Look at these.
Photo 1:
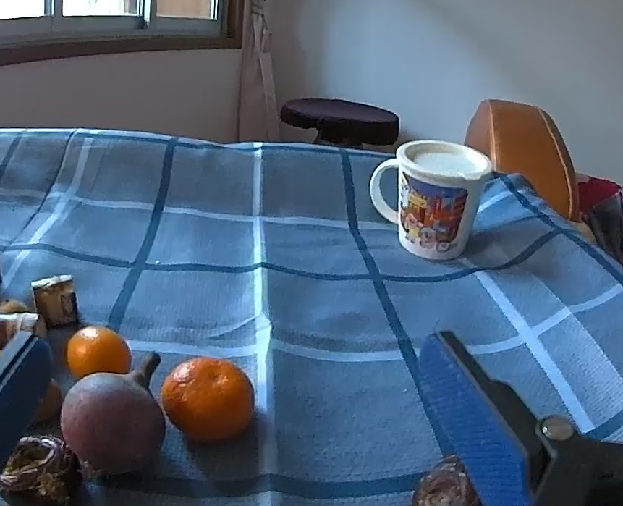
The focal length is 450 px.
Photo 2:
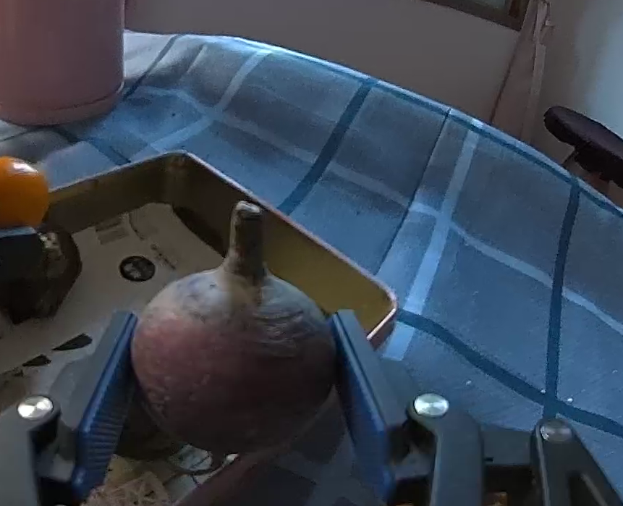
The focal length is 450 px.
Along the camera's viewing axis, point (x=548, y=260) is three hundred eight millimetres out.
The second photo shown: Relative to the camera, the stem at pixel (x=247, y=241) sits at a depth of ninety-nine millimetres.
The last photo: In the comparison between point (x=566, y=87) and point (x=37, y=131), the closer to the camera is point (x=37, y=131).
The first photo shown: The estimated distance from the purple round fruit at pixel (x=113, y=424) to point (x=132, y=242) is two hundred fifty millimetres.
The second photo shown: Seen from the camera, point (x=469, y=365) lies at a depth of two hundred twenty-four millimetres.
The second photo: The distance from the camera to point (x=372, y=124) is three hundred fifty-one millimetres.
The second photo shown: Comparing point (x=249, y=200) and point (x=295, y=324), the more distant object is point (x=249, y=200).
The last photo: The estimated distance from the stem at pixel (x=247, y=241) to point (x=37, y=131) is two hundred ninety millimetres.
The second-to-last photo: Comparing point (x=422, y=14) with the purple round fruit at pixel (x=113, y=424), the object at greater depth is point (x=422, y=14).
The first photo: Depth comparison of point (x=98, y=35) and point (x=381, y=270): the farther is point (x=98, y=35).
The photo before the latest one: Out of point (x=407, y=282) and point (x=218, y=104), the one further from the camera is point (x=218, y=104).
